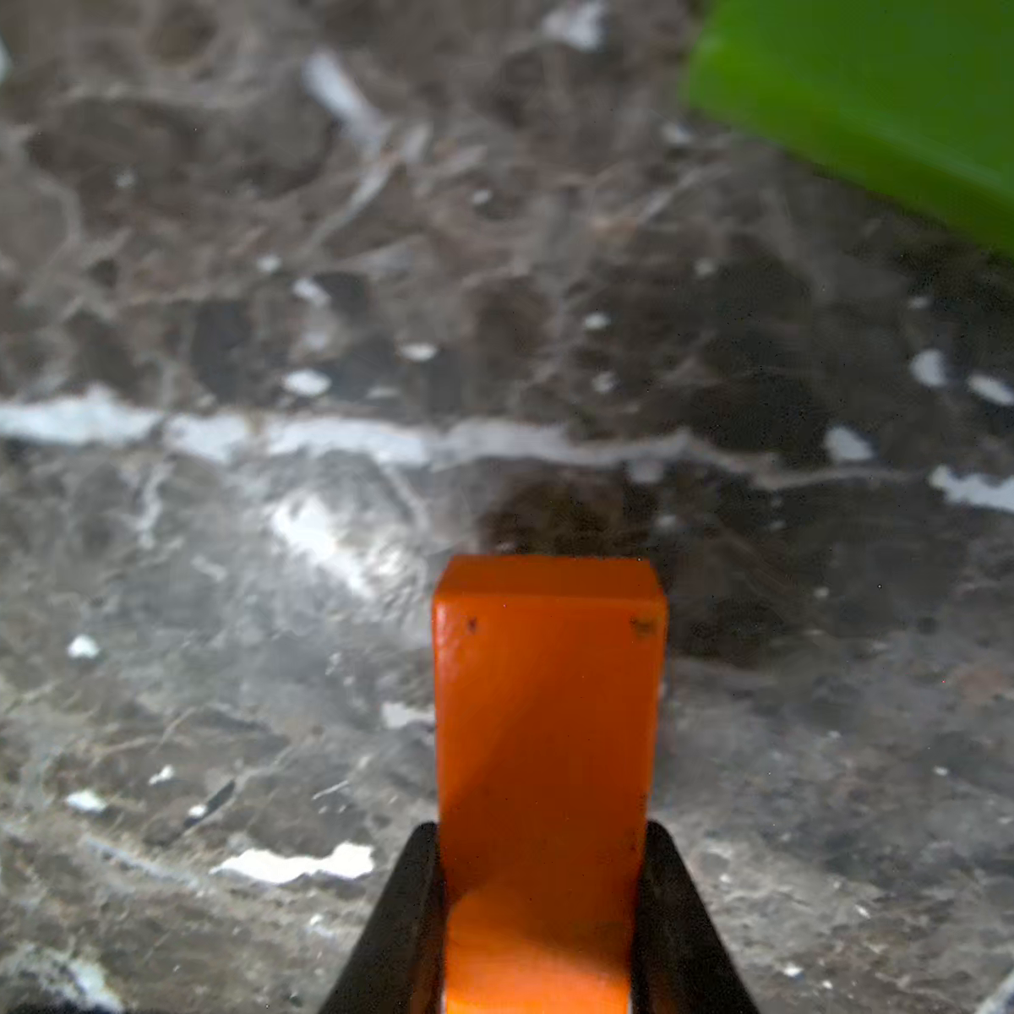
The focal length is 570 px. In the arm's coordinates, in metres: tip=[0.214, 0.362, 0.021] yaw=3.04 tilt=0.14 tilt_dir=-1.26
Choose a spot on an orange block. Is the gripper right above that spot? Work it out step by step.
Orange block: at (547, 746)
Where the gripper would land: (537, 842)
Offset right in the picture ≈ 0.002 m
Offset up in the picture ≈ 0.029 m
Picture right, in the arm's axes = (cos(yaw), sin(yaw)) = (cos(3.04), sin(3.04)) = (-0.995, 0.101)
Picture up, in the arm's axes = (-sin(yaw), cos(yaw)) = (-0.101, -0.995)
Move = offset right * picture right + offset up * picture up = 0.002 * (-0.995, 0.101) + 0.029 * (-0.101, -0.995) = (-0.005, -0.029) m
Target = tip + move = (0.214, 0.362) + (-0.005, -0.029) = (0.209, 0.333) m
Length of the move = sqrt((-0.005)^2 + (-0.029)^2) = 0.029 m
Lined up (within 0.02 m)? 0.029 >= 0.02, so no
